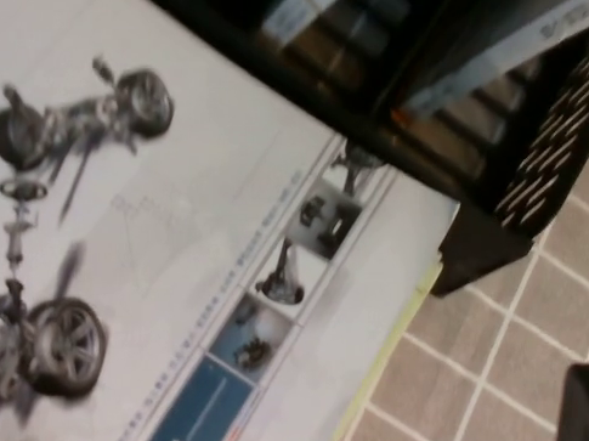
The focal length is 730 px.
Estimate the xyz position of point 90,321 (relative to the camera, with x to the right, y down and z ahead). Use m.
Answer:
(-0.070, 0.034, 0.256)

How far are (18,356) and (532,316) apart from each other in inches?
9.93

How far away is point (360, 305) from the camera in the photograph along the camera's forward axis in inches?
10.61

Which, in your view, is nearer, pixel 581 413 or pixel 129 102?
pixel 581 413

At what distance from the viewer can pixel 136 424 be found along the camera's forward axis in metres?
0.249

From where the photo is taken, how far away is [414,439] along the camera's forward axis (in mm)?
350

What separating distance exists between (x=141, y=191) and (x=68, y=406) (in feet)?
0.256

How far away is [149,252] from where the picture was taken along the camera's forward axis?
10.48 inches

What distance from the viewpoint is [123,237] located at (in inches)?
10.46

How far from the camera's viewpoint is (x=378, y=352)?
0.266 metres

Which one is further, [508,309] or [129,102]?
[508,309]

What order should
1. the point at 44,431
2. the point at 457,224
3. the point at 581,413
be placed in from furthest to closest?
the point at 457,224
the point at 44,431
the point at 581,413

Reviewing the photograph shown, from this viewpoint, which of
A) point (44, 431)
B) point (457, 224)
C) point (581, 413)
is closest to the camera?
point (581, 413)

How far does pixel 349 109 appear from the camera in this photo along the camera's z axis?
38.6 cm

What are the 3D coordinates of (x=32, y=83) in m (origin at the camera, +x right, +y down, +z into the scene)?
(-0.095, -0.050, 0.273)

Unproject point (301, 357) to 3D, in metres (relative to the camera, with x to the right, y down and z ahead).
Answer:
(0.003, 0.049, 0.263)

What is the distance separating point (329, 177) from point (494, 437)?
0.167 metres

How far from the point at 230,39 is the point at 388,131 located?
0.125 metres

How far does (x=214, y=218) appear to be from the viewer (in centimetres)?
27.4

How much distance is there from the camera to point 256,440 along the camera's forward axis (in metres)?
0.254

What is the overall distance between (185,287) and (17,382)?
0.202ft

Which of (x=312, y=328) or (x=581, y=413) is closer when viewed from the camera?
(x=581, y=413)

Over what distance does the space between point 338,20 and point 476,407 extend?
0.213 meters
